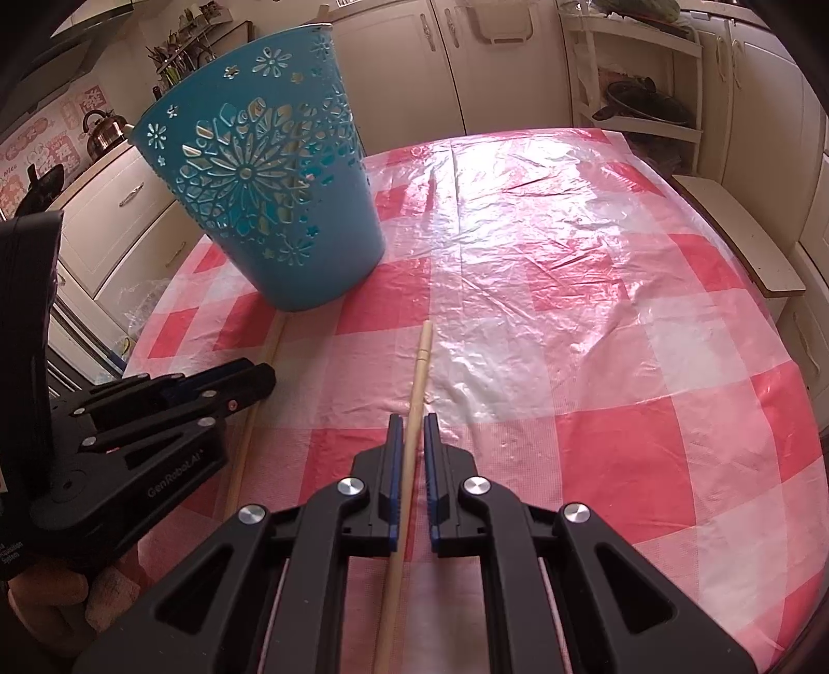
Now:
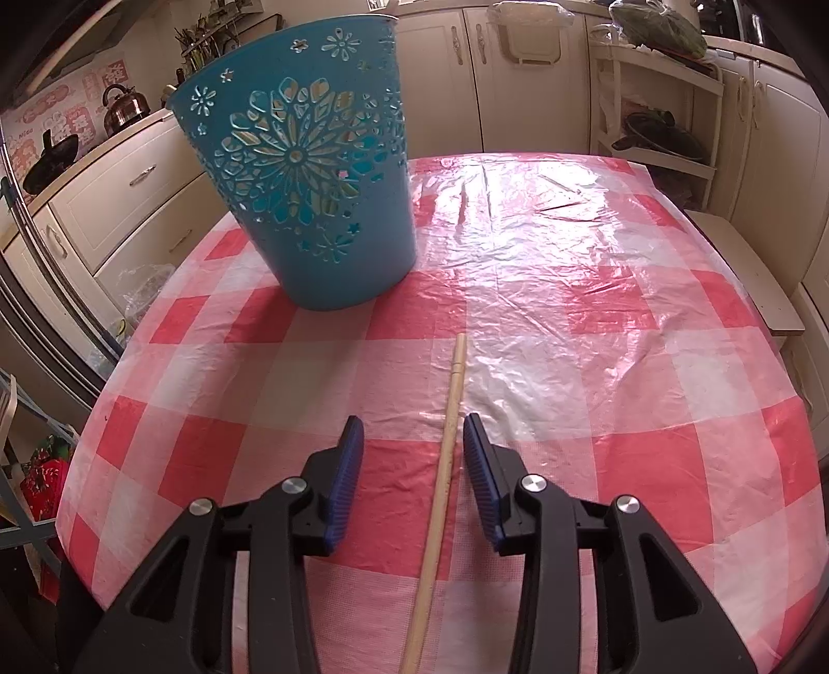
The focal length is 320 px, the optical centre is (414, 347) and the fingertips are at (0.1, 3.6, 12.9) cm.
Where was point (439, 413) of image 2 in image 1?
[402, 400]
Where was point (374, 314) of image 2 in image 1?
[343, 309]
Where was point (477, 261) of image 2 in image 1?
[443, 246]
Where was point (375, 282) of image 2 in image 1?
[343, 278]
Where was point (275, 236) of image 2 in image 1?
[242, 247]
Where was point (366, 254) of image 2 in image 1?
[329, 254]
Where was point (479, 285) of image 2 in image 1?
[443, 271]
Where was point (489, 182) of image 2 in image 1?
[458, 166]
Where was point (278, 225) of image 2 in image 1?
[242, 237]
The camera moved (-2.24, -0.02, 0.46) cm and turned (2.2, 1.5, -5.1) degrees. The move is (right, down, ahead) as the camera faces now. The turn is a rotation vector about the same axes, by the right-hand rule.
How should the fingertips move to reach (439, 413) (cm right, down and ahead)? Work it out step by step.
Match in image 1: (402, 400)
Lens distortion: small
Without the rotation = (402, 400) rotated by (-2.2, -1.5, 5.1) degrees = (388, 411)
Parallax in x = 388 - 439 = -51 px
Pixels from centre = 388 - 414 = -26 px
Depth = (focal length * move right - pixels from centre * move ahead) / parallax = (320 * (-2.24) - (-26) * 0.46) / (-51) = (-716.8 - (-11.96)) / (-51) = -704.84 / (-51) = 13.8 cm
Right of the camera = (x - centre x) * depth / focal length = (439 - 414) * 13.8 / 320 = 1.1 cm
Down from the camera = (y - centre y) * depth / focal length = (413 - 347) * 13.8 / 320 = 2.8 cm
From the fingertips = (right, down, depth) - fingertips = (1.1, 2.8, 13.8) - (0.1, 3.6, 12.9) = (1.0, -0.8, 0.9) cm
Between the fingers? maybe
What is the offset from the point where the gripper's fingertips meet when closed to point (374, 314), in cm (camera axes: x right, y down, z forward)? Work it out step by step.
Match in image 1: (343, 309)
Lens distortion: small
Without the rotation = (343, 309) rotated by (-2.2, -1.5, 5.1) degrees = (338, 315)
Parallax in x = 338 - 374 = -36 px
Pixels from centre = 338 - 414 = -76 px
Depth = (focal length * move right - pixels from centre * move ahead) / parallax = (320 * (-2.24) - (-76) * 0.46) / (-36) = (-716.8 - (-34.96)) / (-36) = -681.84 / (-36) = 18.9 cm
Right of the camera = (x - centre x) * depth / focal length = (374 - 414) * 18.9 / 320 = -2.4 cm
Down from the camera = (y - centre y) * depth / focal length = (314 - 347) * 18.9 / 320 = -1.9 cm
From the fingertips = (right, down, depth) - fingertips = (-2.4, -1.9, 18.9) - (0.1, 3.6, 12.9) = (-2.5, -5.5, 6.0) cm
Between the fingers? no
